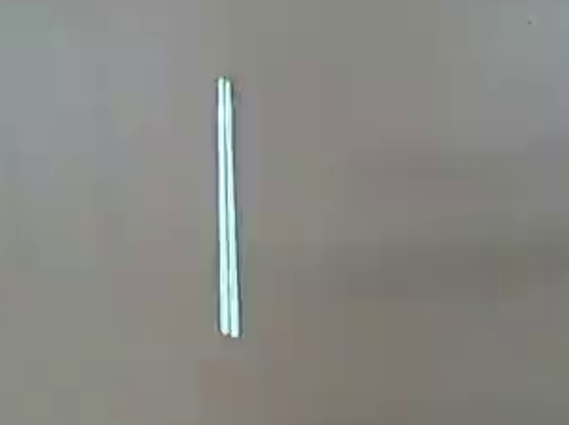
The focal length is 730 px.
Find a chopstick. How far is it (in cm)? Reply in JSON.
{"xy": [226, 209], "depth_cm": 64.2}
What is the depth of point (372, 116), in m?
0.634
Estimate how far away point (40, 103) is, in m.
0.626
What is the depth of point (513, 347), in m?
0.666
